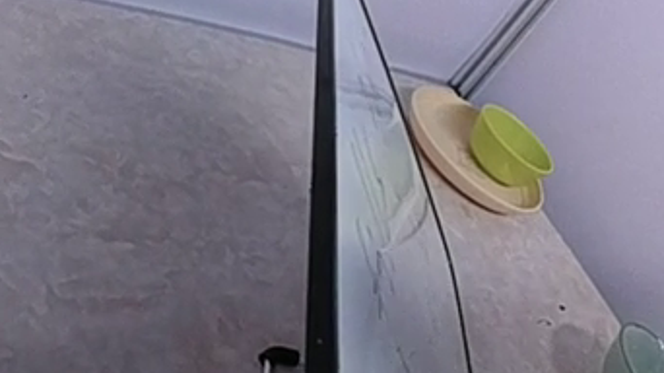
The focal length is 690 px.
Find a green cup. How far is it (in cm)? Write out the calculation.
Pixel: (517, 169)
Edge pixels: (476, 118), (536, 179)
Span in the image = sqrt((536 - 476)^2 + (179 - 118)^2) = 86 px
True span: about 9.9 cm
Distance from the camera = focal length * true span / span in the image = 690 * 9.9 / 86 = 79.4 cm
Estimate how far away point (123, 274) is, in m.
0.406
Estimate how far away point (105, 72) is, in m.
0.532
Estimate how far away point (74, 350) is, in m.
0.351
